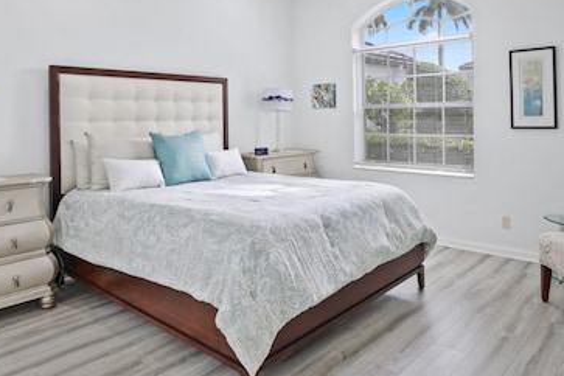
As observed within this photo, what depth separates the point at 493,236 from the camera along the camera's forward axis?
405 centimetres

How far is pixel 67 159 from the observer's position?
372cm

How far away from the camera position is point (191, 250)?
8.18ft

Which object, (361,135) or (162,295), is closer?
(162,295)

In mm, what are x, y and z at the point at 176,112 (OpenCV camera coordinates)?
(-971, -723, 4354)

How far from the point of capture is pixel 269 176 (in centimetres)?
400

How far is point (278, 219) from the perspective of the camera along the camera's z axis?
2.41 meters

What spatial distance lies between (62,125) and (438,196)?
3349 mm

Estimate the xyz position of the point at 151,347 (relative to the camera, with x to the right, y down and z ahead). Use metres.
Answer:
(-0.72, 0.88, 2.79)

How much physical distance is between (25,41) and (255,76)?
2265 millimetres

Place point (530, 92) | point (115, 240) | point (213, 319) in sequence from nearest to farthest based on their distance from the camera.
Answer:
1. point (213, 319)
2. point (115, 240)
3. point (530, 92)

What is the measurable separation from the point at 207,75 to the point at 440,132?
7.99ft

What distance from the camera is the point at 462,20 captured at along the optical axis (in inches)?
162

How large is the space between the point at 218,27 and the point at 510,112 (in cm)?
299

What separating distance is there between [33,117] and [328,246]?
254 cm

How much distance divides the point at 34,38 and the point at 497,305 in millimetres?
3863

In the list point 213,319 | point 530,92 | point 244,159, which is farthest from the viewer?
point 244,159

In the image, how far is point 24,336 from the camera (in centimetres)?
300

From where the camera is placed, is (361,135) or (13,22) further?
(361,135)

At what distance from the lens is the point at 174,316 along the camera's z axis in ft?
8.71

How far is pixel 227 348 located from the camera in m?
2.32

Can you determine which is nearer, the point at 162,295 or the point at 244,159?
the point at 162,295

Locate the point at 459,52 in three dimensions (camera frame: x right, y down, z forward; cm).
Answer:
(173, -133, 419)
